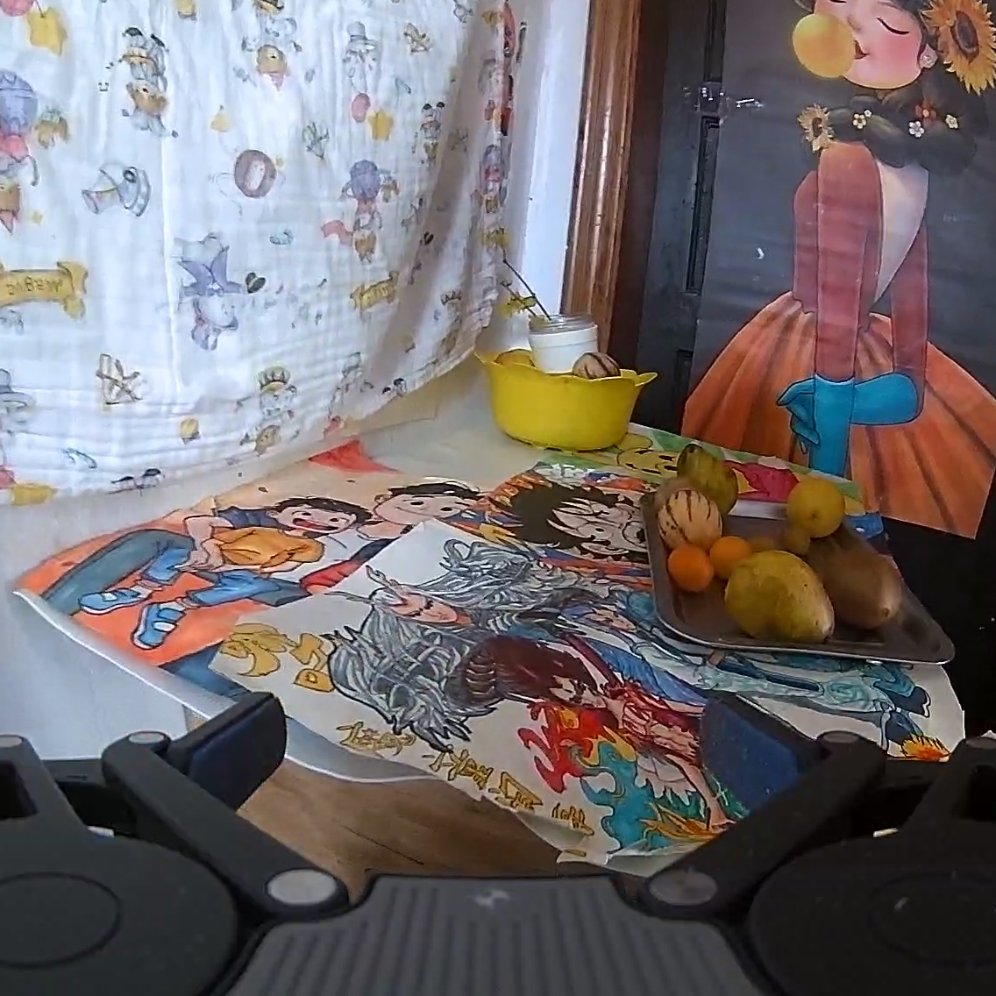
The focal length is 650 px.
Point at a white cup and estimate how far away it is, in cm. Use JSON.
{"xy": [572, 337], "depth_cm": 70.9}
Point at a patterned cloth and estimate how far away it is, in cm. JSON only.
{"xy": [129, 207], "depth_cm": 29.0}
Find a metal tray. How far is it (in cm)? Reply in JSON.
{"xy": [908, 638], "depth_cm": 36.5}
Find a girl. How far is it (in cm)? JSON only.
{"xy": [845, 385], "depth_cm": 95.3}
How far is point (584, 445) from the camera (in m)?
0.75
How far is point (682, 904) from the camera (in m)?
0.06
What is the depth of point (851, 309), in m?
0.91
